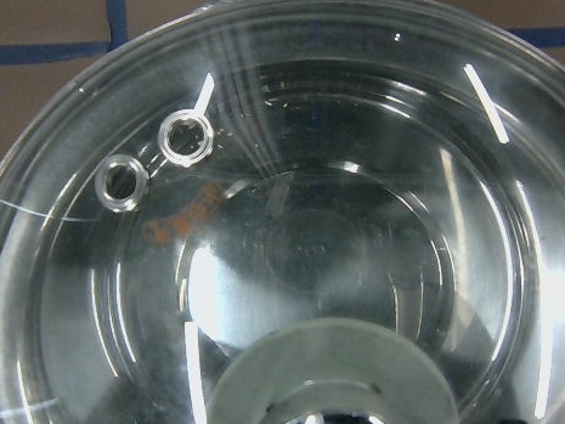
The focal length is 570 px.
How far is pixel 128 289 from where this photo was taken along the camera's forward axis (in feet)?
0.730

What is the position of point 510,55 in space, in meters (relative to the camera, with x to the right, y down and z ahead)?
(0.067, -0.046, 0.165)

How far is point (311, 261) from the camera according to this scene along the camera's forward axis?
0.799 ft

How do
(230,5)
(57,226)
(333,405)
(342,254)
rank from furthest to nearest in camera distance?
(342,254), (57,226), (230,5), (333,405)

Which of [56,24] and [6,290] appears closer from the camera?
[6,290]

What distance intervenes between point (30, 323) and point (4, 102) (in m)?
0.165

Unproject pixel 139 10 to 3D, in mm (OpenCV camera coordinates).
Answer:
(-73, -103, 298)

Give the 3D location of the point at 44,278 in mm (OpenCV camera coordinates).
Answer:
(-79, 22, 190)

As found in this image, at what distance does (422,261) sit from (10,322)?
0.161 metres

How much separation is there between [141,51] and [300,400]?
0.106m

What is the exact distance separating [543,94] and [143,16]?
8.22 inches

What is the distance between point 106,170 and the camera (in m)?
0.184

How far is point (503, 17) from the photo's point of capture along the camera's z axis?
0.292 m

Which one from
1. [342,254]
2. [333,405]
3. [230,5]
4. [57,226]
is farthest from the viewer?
[342,254]

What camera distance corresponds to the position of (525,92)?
0.170 meters

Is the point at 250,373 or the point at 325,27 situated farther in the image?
the point at 325,27

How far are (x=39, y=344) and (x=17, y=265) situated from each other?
3.1cm

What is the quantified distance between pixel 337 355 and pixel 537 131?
97 millimetres

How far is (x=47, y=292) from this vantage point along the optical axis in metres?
0.193

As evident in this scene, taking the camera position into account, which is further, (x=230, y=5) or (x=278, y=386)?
(x=230, y=5)

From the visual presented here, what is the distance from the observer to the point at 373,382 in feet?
0.467

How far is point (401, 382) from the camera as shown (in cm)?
14.5

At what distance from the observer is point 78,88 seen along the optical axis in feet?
0.545
